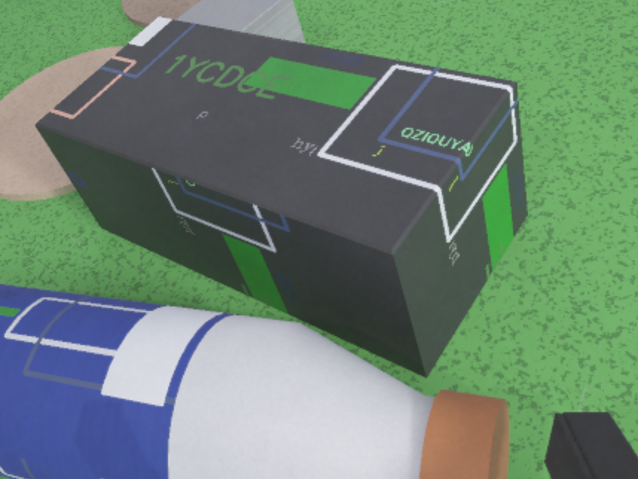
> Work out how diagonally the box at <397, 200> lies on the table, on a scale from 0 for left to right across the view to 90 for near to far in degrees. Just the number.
35
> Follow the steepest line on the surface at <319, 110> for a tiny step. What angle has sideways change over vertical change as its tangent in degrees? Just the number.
90
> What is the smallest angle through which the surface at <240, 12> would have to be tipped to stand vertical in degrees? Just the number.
90
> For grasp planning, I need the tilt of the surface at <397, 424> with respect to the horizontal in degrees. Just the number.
21
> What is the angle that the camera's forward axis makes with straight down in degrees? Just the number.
44
